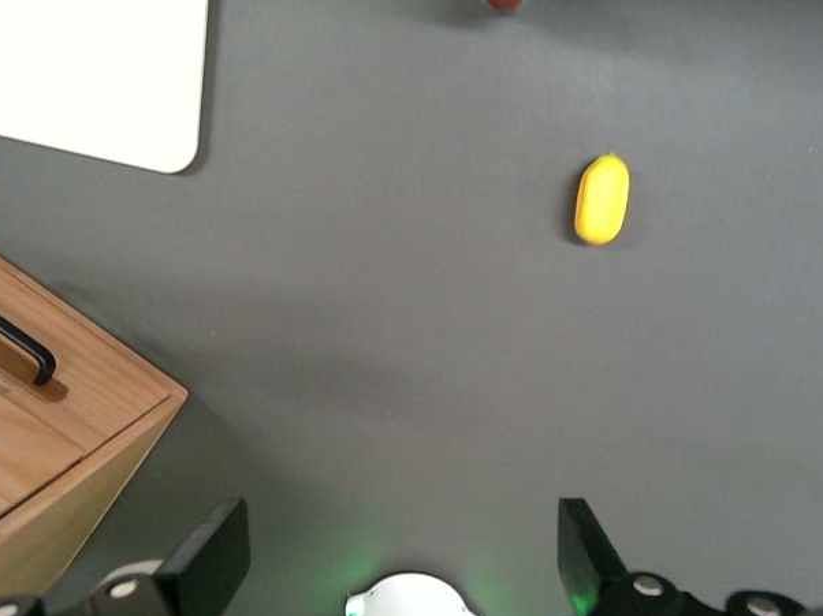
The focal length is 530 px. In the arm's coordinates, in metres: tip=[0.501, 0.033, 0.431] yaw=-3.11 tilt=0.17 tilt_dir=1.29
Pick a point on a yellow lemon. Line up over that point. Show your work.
Yellow lemon: at (603, 198)
Where the gripper would land: (442, 261)
Offset right in the picture: about 0.155 m
Offset up in the picture: about 0.066 m
Picture right, in the arm's axes = (cos(yaw), sin(yaw)) = (cos(-3.11), sin(-3.11)) = (-1.000, -0.032)
Picture up, in the arm's axes = (-sin(yaw), cos(yaw)) = (0.032, -1.000)
Move = offset right * picture right + offset up * picture up = 0.155 * (-1.000, -0.032) + 0.066 * (0.032, -1.000) = (-0.153, -0.071) m
New position = tip + move = (0.501, 0.033) + (-0.153, -0.071) = (0.348, -0.038) m
Length of the move = sqrt((-0.153)^2 + (-0.071)^2) = 0.169 m
Lined up already (within 0.02 m)? 0.169 >= 0.02, so no
